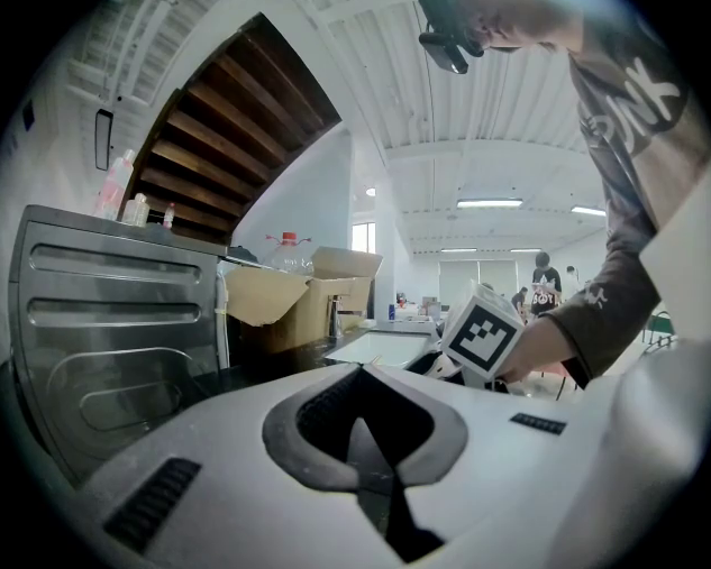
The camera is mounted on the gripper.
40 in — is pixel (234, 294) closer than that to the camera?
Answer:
Yes
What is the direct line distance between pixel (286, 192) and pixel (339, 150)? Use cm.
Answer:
The distance is about 72.2 cm.
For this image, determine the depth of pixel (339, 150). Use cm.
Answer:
It's 145.4 cm away.
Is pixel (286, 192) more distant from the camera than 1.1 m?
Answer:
Yes
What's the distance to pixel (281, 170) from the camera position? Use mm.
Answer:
About 1525 mm from the camera.
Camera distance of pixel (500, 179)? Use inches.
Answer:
Its depth is about 77.1 in.
